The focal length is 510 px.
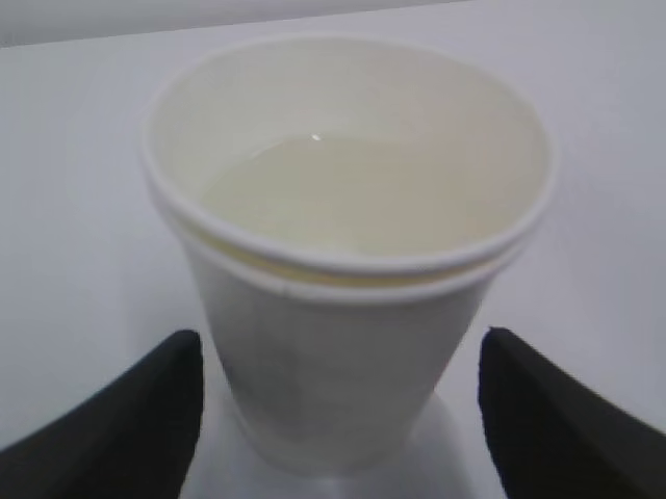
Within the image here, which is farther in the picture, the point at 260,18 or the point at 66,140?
the point at 260,18

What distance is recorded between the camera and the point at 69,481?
0.063 metres

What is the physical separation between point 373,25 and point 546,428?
1.043 ft

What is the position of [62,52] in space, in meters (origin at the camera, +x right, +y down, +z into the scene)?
(-0.149, -0.099, 0.285)

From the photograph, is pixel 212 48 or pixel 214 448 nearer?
pixel 214 448

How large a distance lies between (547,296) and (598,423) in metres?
0.093

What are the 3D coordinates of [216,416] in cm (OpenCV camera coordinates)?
(-2.8, 4.5, 12.6)

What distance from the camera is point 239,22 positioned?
1.180 ft

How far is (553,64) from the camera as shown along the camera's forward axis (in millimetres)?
315

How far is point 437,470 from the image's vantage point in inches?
4.72

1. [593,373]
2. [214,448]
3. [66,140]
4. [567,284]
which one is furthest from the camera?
[66,140]

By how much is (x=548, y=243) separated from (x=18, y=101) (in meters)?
0.239

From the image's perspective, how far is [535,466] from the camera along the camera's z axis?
0.086m

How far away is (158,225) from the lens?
0.178 metres

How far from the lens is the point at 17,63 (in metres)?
0.271

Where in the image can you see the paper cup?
(343, 344)

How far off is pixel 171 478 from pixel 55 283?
8.9cm

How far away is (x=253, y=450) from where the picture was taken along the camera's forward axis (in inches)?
4.73
